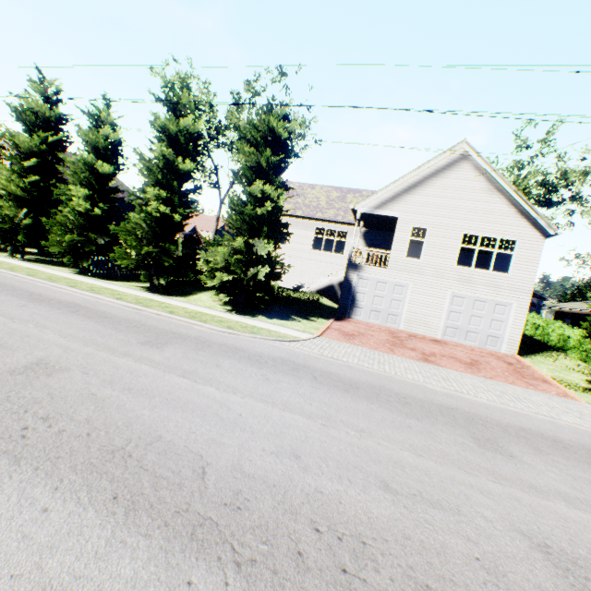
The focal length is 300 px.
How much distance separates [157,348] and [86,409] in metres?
3.26

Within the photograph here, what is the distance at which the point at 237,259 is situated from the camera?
1456cm

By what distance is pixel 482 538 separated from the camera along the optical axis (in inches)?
132

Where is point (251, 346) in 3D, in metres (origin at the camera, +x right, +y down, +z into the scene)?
(-1.40, 1.63, 9.41)

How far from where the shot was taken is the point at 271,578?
97.3 inches

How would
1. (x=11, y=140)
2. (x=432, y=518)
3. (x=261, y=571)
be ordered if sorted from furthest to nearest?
(x=11, y=140)
(x=432, y=518)
(x=261, y=571)

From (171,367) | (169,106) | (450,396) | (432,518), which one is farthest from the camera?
(169,106)

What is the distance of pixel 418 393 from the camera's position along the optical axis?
8.02 meters

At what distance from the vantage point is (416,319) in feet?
58.3

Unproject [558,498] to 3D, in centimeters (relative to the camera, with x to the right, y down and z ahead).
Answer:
(395, 304, 444)

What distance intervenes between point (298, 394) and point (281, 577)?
386 cm

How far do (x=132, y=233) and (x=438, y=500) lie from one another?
18.0 metres

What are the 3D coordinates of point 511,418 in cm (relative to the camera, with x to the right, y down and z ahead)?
(546, 312, 749)

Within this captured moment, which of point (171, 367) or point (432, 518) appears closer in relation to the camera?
point (432, 518)

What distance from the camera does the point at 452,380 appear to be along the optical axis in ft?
32.4

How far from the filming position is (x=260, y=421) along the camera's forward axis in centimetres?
495

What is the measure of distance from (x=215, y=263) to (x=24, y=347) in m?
9.62

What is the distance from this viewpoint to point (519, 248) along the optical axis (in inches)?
642

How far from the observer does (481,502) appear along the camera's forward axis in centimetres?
398

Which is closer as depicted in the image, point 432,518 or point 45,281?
point 432,518

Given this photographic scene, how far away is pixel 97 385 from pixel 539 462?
8.08 metres

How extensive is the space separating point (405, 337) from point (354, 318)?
3.60 metres

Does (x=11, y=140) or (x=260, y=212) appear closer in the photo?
(x=260, y=212)
